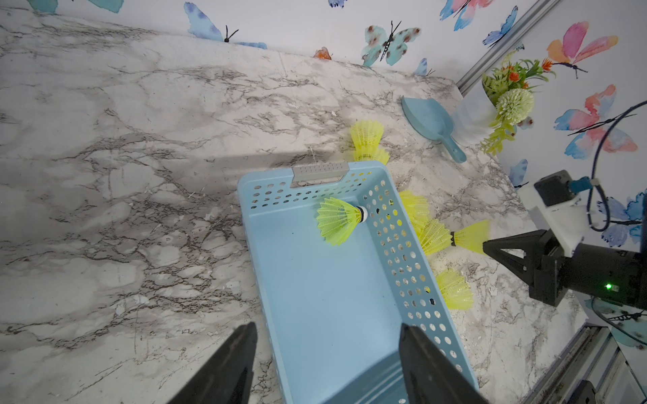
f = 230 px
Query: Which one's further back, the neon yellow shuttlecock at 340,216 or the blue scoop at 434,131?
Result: The blue scoop is farther.
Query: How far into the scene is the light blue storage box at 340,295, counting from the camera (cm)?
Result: 31.6 cm from the camera.
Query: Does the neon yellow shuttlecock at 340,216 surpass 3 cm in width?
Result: yes
